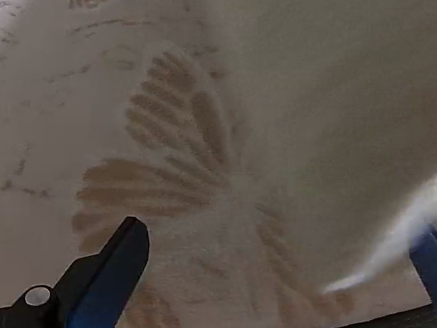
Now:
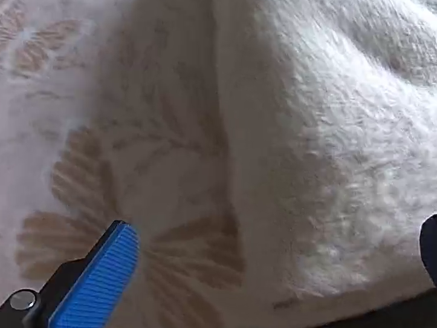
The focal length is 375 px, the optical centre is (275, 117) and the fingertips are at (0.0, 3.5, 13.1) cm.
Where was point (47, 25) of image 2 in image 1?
out of view
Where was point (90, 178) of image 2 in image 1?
[180, 114]
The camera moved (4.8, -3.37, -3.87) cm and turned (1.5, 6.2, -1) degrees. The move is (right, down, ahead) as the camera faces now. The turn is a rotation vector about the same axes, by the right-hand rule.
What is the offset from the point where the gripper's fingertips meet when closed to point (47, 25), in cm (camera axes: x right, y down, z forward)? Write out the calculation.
Match in image 1: out of view, so can't triangulate
Estimated depth ≈ 25.2 cm
Right of the camera ≈ -18.2 cm
Down from the camera ≈ -7.4 cm
From the fingertips = (right, down, depth) − fingertips = (-18.2, -7.4, 25.2) − (0.0, 3.5, 13.1) = (-18.2, -10.9, 12.1) cm
Would the fingertips close on that exact spot? no
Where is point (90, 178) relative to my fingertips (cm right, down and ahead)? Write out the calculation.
Match in image 1: (180, 114)
Lens distortion: too large to triangulate
Estimated depth ≈ 19.7 cm
Right of the camera ≈ -10.7 cm
Down from the camera ≈ 3.5 cm
From the fingertips = (right, down, depth) − fingertips = (-10.7, 3.5, 19.7) − (0.0, 3.5, 13.1) = (-10.7, 0.0, 6.6) cm
Would the fingertips close on that exact spot? no
